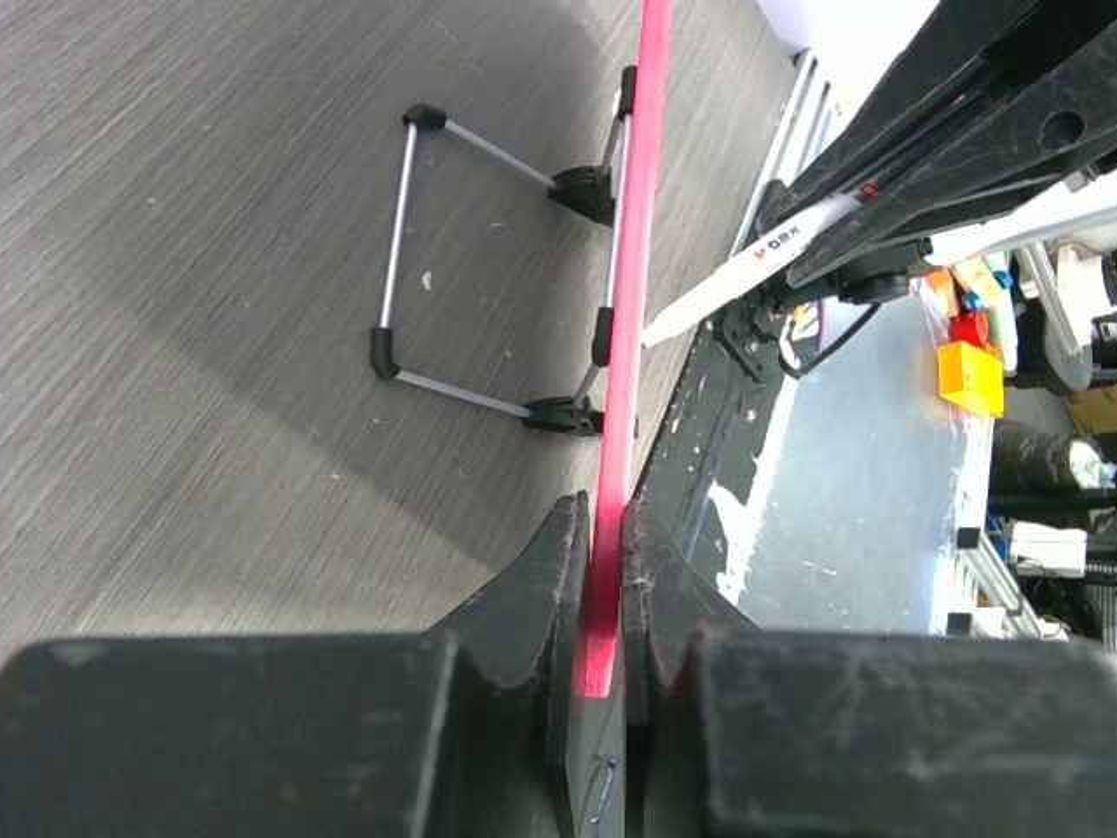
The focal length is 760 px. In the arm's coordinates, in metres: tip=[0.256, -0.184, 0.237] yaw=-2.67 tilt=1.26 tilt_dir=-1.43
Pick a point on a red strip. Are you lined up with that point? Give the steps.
Red strip: at (615, 472)
Going straight down, the gripper lands at: (208, 565)
Offset right in the image ≈ -0.007 m (measured parallel to the ground, though from here the point appears right of the landing spot)
Offset up in the image ≈ 0.006 m
Image right, in the arm's axes = (cos(yaw), sin(yaw)) = (cos(-2.67), sin(-2.67)) = (-0.891, -0.454)
Image up, in the arm's axes = (-sin(yaw), cos(yaw)) = (0.454, -0.891)
Move = offset right × image right + offset up × image up = -0.007 × (-0.891, -0.454) + 0.006 × (0.454, -0.891) = (0.009, -0.002) m
Goal = tip + move = (0.256, -0.184) + (0.009, -0.002) = (0.265, -0.186) m
Length of the move = √(0.009² + (-0.002)²) = 0.009 m
Lined up (within 0.02 m)? 0.009 < 0.02, so yes
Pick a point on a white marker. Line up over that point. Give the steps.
White marker: at (789, 236)
Going straight down, the gripper lands at: (208, 565)
Offset right in the image ≈ 0.069 m
Offset up in the image ≈ 0.085 m
Image right, in the arm's axes = (cos(yaw), sin(yaw)) = (cos(-2.67), sin(-2.67)) = (-0.891, -0.454)
Image up, in the arm's axes = (-sin(yaw), cos(yaw)) = (0.454, -0.891)
Move = offset right × image right + offset up × image up = 0.069 × (-0.891, -0.454) + 0.085 × (0.454, -0.891) = (-0.023, -0.107) m
Goal = tip + move = (0.256, -0.184) + (-0.023, -0.107) = (0.233, -0.291) m
Length of the move = √((-0.023)² + (-0.107)²) = 0.109 m
Lined up before moving (within 0.02 m)? 0.109 ≥ 0.02, so no
